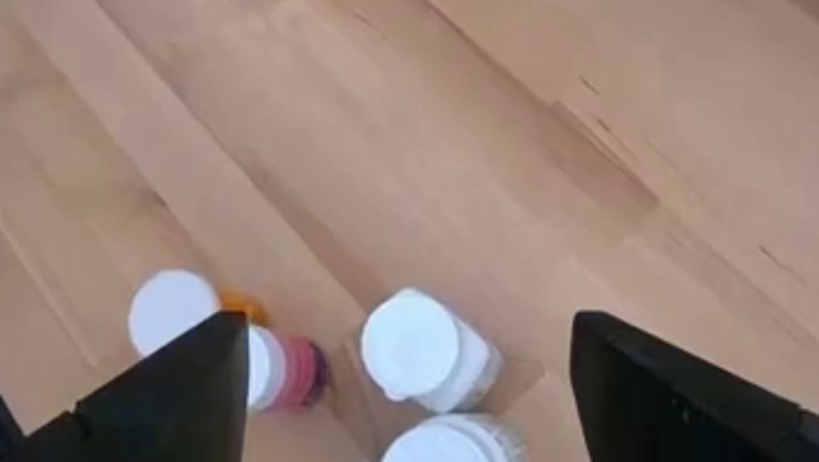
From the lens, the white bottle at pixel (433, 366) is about 30 cm away.
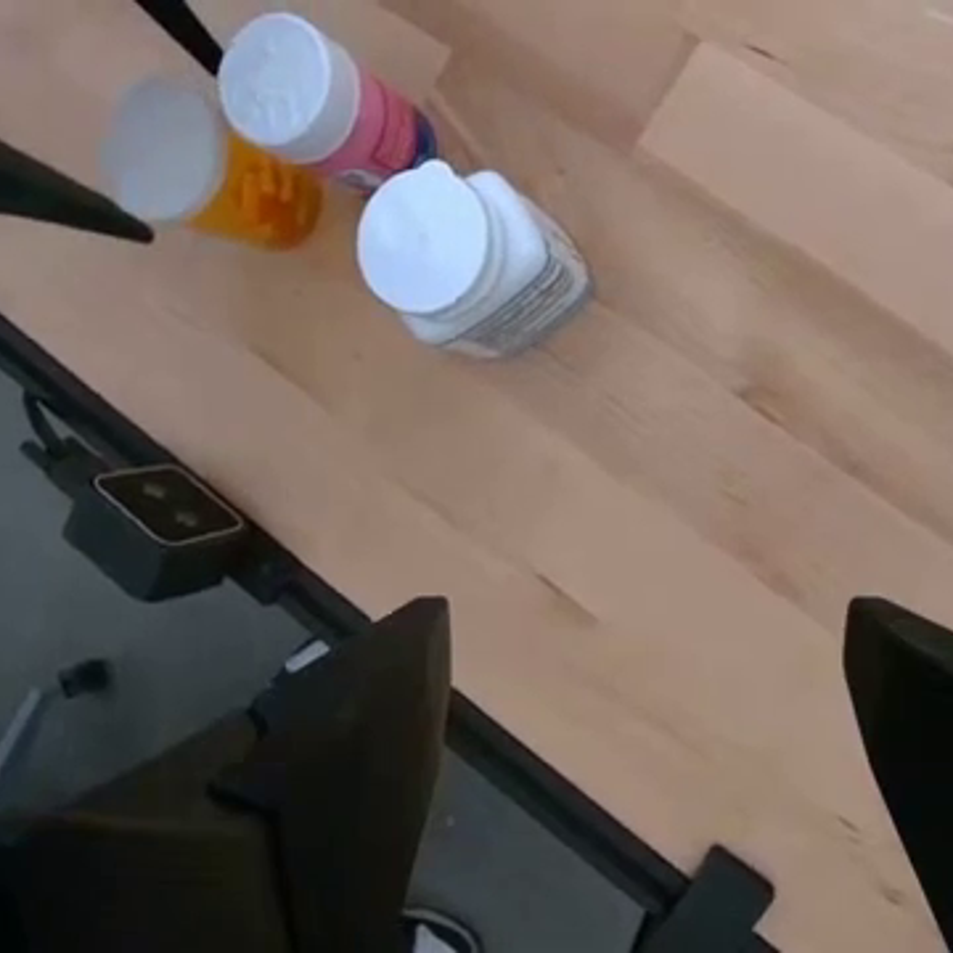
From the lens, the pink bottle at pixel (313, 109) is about 25 cm away.
